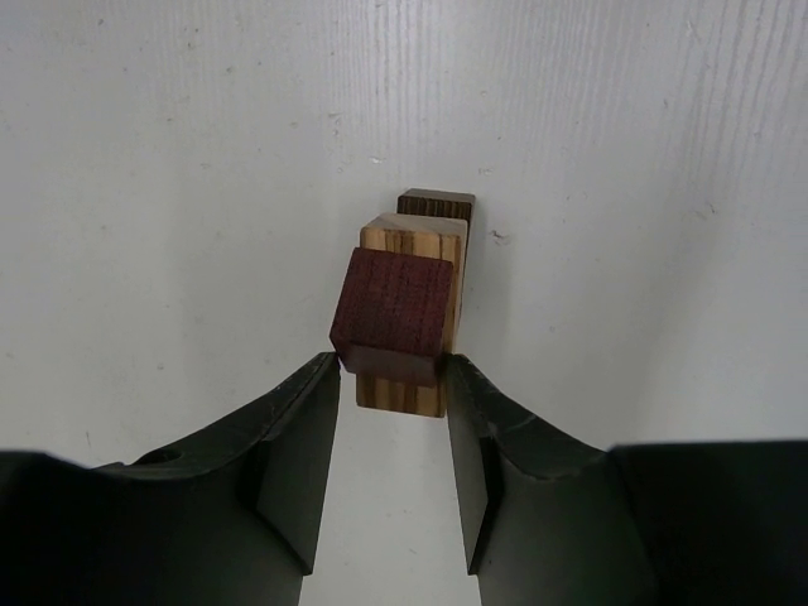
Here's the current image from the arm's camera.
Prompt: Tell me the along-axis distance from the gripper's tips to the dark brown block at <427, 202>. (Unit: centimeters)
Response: 7.3 cm

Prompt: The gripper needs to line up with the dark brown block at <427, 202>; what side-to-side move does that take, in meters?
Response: Right by 0.014 m

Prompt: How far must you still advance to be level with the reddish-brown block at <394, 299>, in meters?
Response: 0.006 m

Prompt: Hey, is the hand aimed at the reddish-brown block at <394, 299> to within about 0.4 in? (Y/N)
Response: N

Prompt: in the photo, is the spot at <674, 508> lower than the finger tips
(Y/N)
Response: Y

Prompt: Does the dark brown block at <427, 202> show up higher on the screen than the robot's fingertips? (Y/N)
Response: Y

